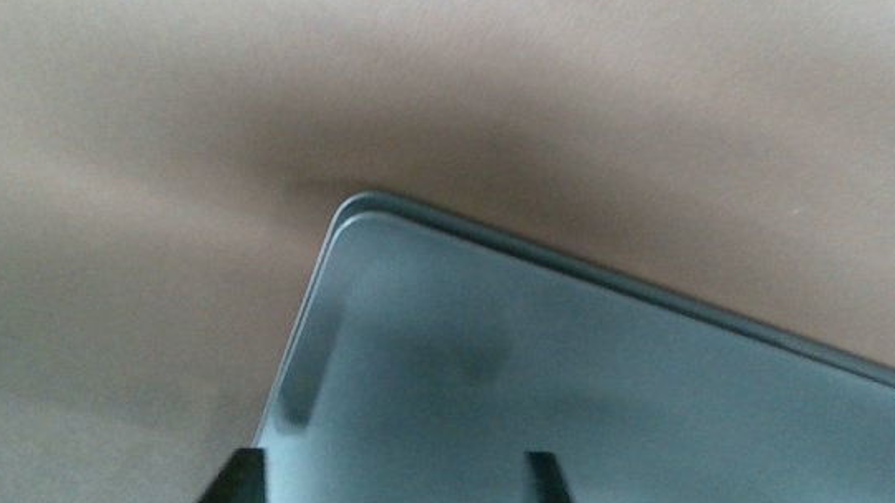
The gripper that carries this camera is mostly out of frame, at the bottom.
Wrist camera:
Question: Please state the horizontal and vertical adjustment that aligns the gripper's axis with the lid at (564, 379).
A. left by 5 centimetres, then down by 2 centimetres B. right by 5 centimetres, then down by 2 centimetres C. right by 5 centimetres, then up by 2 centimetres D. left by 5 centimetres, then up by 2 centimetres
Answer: C

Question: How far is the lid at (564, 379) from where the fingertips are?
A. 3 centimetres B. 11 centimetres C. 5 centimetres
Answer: C

